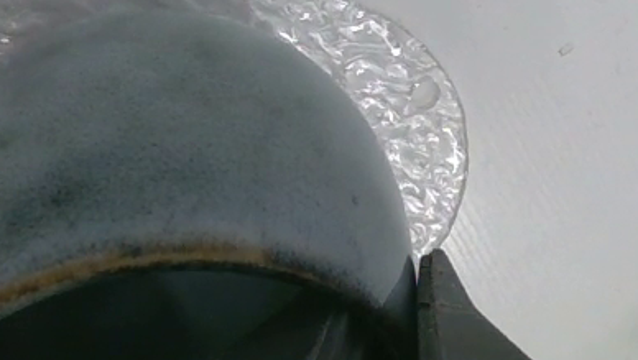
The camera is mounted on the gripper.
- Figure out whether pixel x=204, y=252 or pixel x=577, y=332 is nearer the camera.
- Going with pixel x=204, y=252.
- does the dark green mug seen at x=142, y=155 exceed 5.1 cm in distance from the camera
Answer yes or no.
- Yes.
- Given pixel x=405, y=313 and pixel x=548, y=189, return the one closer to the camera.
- Pixel x=405, y=313 sits closer.
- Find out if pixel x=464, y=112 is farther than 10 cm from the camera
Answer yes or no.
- Yes.
